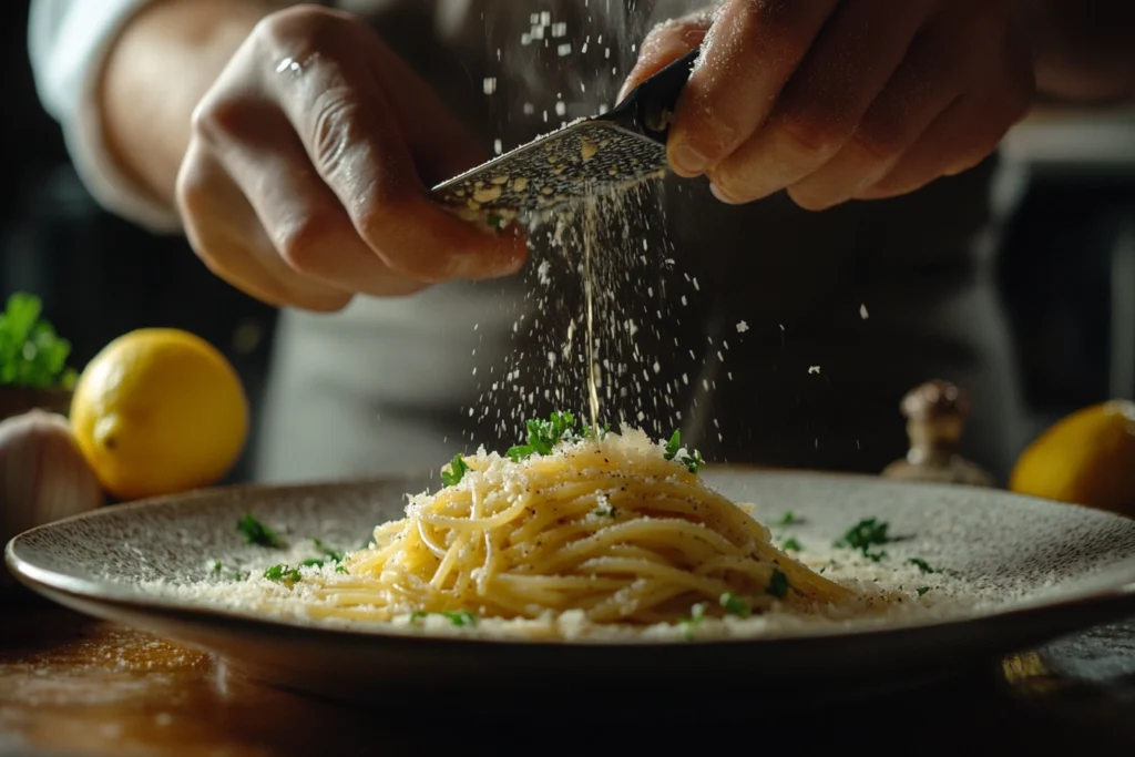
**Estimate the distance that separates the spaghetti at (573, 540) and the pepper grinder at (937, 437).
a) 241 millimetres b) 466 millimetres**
a)

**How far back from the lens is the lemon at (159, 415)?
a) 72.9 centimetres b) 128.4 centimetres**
a)

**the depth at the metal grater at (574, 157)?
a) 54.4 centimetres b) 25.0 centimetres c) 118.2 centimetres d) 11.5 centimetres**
a)

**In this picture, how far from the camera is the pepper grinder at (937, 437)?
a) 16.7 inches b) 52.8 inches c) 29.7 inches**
c)

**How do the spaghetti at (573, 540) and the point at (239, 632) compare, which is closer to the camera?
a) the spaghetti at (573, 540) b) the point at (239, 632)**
b)

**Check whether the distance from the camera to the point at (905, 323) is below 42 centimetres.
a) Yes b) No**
b)

